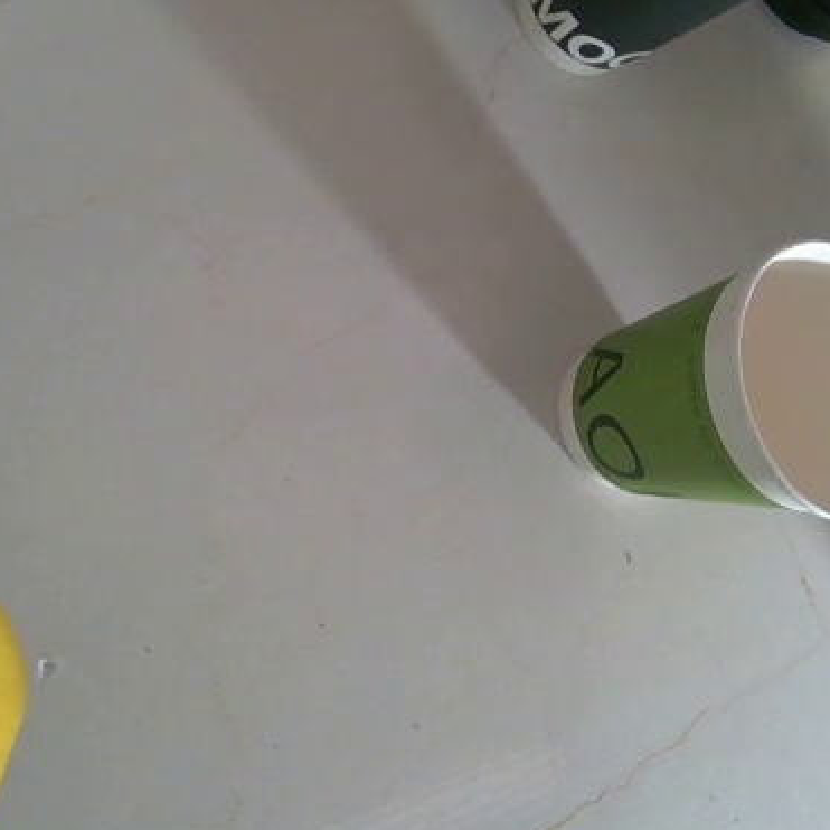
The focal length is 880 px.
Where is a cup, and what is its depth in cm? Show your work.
Location: (777, 388)
Edge pixels: (734, 502), (768, 256)
Span in pixels = sqrt((768 - 734)**2 + (502 - 256)**2) = 248 px
True span ~ 7.7 cm
Depth = focal length * true span / span in pixels = 880 * 7.7 / 248 = 27.3 cm
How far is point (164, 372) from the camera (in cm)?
28.4
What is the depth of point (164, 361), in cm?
28.5
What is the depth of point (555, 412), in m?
0.350
